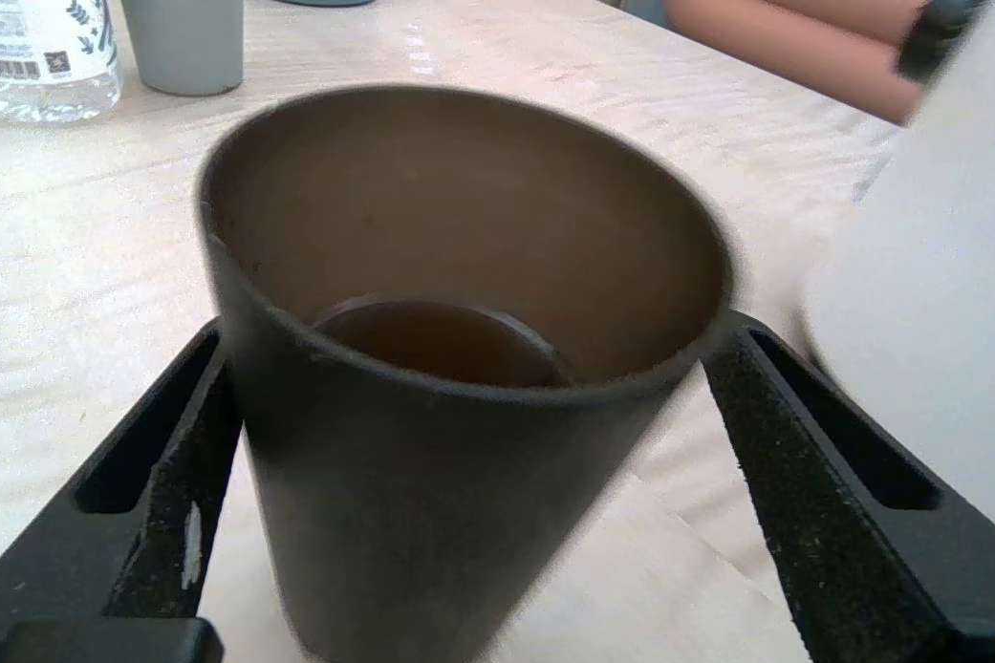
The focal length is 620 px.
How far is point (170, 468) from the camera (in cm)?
7.9
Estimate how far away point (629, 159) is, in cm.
11.4
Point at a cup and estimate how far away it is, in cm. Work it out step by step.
Position in the image: (437, 211)
Edge pixels: (440, 88), (522, 595)
Apparent size = √((522 − 440)² + (595 − 88)²) = 514 px
Actual size ≈ 9.5 cm
Distance from the camera = focal length × actual size / apparent size = 620 × 9.5 / 514 = 11.5 cm
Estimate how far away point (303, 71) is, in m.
0.438
